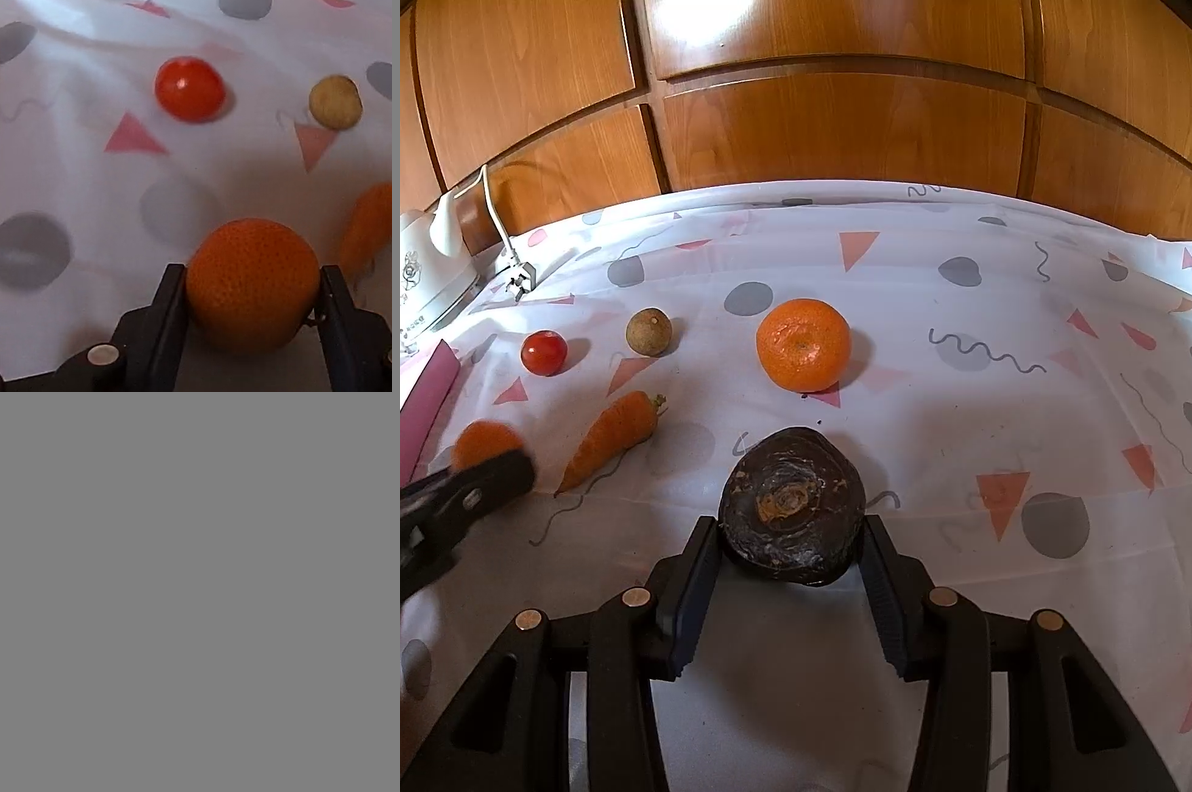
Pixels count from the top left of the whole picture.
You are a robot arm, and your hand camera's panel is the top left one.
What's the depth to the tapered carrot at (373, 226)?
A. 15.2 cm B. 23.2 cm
A. 15.2 cm
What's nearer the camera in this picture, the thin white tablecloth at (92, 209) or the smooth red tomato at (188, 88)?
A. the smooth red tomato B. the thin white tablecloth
B. the thin white tablecloth
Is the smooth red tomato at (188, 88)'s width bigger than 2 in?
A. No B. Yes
A. No
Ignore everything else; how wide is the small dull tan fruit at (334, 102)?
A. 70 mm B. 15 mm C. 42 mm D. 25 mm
D. 25 mm
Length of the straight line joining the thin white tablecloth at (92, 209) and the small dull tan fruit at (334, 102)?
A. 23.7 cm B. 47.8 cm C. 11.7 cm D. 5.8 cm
C. 11.7 cm
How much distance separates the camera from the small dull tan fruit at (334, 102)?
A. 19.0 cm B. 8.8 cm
A. 19.0 cm
